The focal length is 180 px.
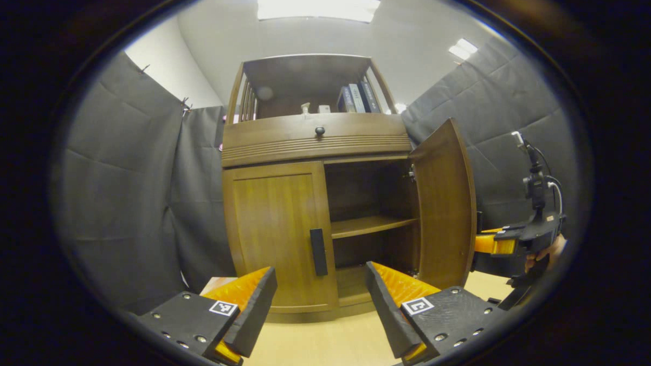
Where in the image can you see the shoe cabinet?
[319, 143]

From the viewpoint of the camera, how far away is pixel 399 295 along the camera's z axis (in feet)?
0.241

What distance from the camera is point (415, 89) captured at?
30.03 inches

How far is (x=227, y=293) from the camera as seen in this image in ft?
0.241

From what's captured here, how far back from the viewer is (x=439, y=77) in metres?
0.598

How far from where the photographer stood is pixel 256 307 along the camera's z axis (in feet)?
0.229

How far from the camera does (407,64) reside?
60.1 centimetres
